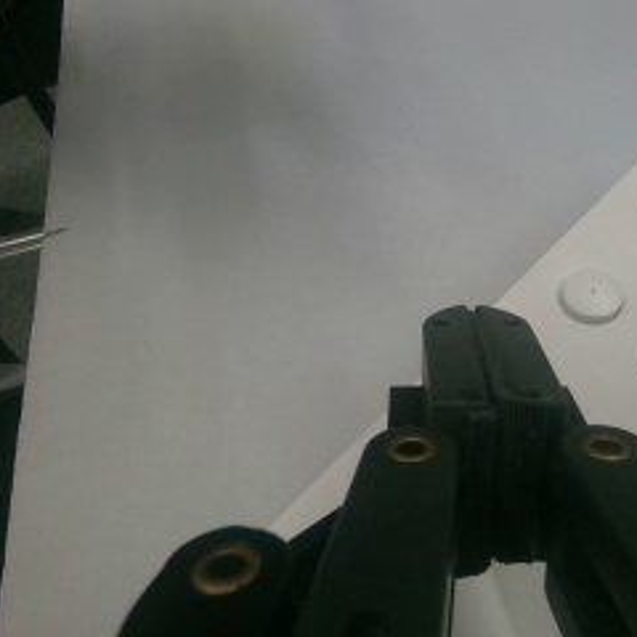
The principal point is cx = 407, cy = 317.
1. Give the position of the round switch in the camera frame (x right, y forward, z up), in millimeters.
44, 138, 5
